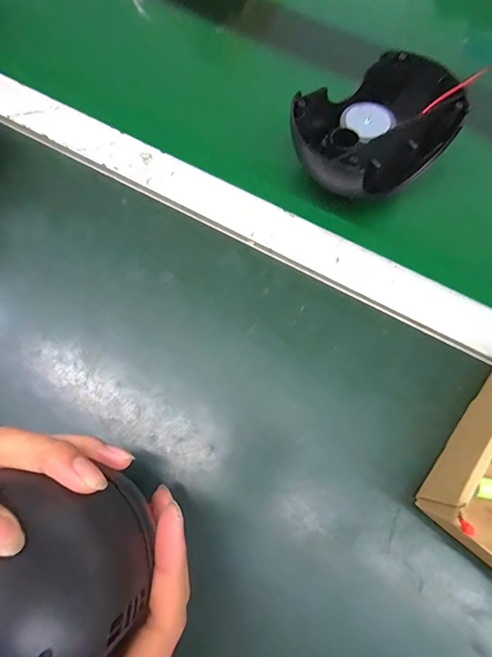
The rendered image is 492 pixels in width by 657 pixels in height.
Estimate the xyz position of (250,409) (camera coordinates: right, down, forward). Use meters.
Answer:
(0.004, 0.060, 0.281)

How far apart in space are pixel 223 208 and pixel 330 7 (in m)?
0.575

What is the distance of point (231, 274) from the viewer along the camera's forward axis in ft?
1.031

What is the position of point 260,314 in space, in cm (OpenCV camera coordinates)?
(1.2, -1.2, 30.7)

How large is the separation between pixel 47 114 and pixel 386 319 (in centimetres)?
35.8

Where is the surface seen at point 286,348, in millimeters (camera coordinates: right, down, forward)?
(32, 16, 300)

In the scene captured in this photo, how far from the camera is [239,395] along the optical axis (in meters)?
0.285

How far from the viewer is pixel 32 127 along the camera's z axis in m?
0.349

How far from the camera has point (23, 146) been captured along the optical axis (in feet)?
1.068

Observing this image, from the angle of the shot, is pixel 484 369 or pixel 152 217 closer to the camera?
pixel 484 369

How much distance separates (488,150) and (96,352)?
0.759 metres

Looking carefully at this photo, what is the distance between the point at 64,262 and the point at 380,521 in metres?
0.319

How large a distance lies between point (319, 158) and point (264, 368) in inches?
6.70

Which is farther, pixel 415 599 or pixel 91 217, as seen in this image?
pixel 91 217

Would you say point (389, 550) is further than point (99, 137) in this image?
No

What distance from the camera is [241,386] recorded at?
28.8 cm

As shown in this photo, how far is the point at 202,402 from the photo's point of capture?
283 mm

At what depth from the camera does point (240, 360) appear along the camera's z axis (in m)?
0.296

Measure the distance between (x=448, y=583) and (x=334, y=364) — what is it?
0.524 feet

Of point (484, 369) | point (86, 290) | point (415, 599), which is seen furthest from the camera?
point (86, 290)

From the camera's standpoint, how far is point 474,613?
0.817ft

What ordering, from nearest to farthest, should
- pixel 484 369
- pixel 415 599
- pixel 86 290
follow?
pixel 415 599, pixel 484 369, pixel 86 290

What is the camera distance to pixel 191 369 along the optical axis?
0.963ft
